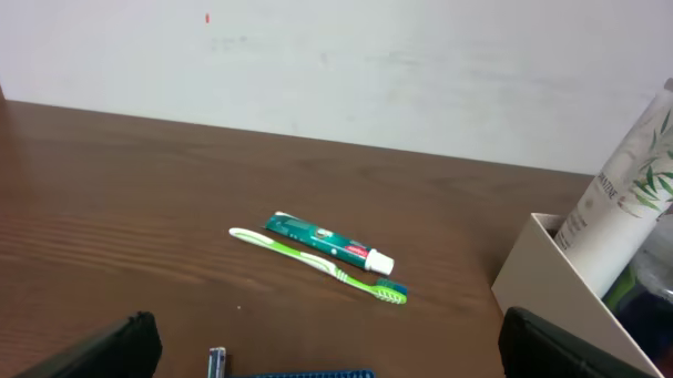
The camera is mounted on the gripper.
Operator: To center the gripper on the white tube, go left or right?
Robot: right
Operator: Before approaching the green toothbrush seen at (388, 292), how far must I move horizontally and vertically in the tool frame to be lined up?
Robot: right 6.1 centimetres / down 14.4 centimetres
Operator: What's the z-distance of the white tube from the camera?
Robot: 23.2 centimetres
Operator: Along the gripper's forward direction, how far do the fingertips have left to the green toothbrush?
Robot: 18.3 centimetres
